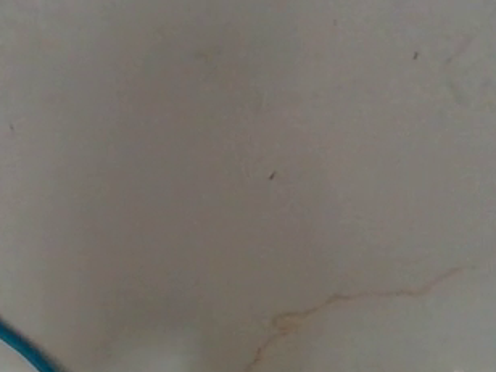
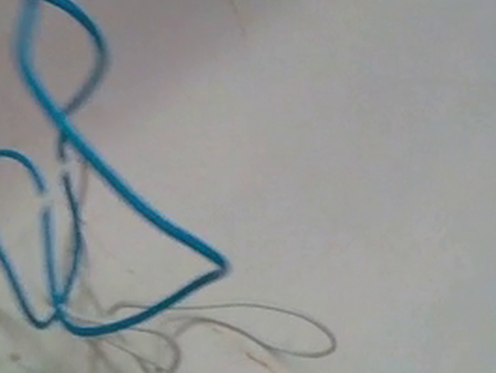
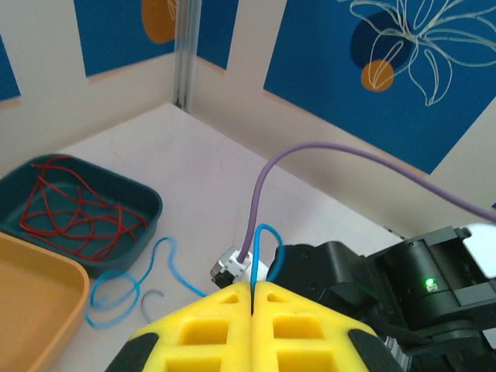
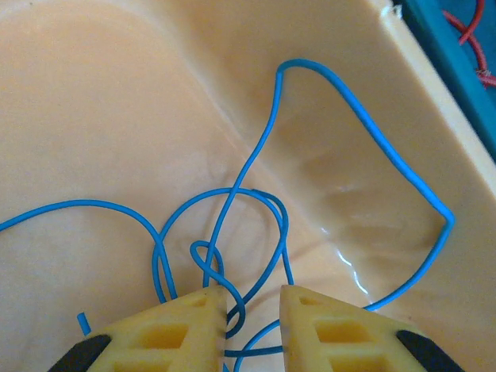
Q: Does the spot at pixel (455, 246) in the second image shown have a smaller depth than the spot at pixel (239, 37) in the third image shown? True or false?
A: true
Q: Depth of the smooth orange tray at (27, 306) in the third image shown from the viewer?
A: 40.4 centimetres
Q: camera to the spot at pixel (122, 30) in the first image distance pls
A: 8.9 centimetres
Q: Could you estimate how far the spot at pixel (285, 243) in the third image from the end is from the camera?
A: 27.8 centimetres
